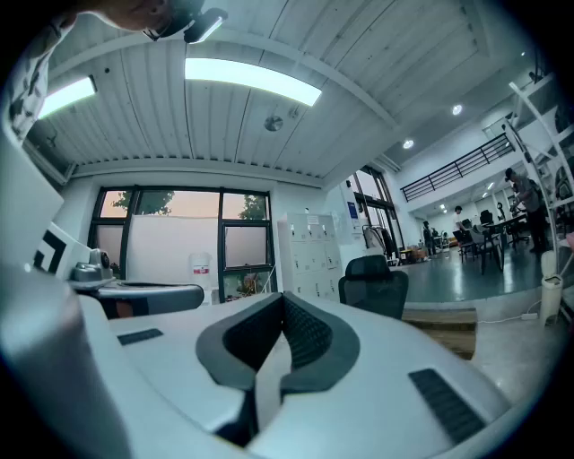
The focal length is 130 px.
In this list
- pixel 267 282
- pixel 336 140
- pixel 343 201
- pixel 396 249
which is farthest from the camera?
pixel 396 249

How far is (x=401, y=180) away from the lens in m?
5.050

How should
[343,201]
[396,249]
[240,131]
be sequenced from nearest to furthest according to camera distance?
[240,131] < [343,201] < [396,249]

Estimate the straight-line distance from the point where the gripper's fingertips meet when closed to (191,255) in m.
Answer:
1.850

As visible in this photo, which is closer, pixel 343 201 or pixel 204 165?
pixel 204 165

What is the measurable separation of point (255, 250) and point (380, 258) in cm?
211.4

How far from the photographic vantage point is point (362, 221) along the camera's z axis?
3.797 metres

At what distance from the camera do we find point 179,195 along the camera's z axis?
2.129 m

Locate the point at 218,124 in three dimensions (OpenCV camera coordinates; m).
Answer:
(-0.909, -1.382, 1.462)

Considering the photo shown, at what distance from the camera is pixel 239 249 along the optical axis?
2406 mm

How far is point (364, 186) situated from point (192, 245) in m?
5.430

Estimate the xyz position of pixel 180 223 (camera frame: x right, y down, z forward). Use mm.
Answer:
(-1839, -55, 2035)

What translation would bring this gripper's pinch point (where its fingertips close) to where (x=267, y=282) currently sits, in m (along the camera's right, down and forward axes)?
(-0.330, 0.979, 2.283)

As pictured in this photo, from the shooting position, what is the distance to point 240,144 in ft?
6.222

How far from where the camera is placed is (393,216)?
496.0cm

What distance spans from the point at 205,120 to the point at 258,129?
0.734 meters

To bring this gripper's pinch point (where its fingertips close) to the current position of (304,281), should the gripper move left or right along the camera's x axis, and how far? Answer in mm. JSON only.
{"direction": "right", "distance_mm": 266}

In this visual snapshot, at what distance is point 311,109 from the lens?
56.35 inches

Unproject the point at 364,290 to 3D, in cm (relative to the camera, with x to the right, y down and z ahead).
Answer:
(58.8, 47.4, 88.5)

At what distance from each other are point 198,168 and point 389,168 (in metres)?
7.251

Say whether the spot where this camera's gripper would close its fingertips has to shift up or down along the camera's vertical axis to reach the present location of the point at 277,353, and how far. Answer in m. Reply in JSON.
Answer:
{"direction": "down", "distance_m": 1.511}

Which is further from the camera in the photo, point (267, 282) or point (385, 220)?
point (385, 220)

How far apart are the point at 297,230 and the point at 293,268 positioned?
0.550 metres

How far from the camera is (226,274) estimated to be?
211.3 centimetres

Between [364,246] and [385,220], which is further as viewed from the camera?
[385,220]

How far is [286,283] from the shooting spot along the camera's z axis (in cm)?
200.9

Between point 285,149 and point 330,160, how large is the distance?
0.957m
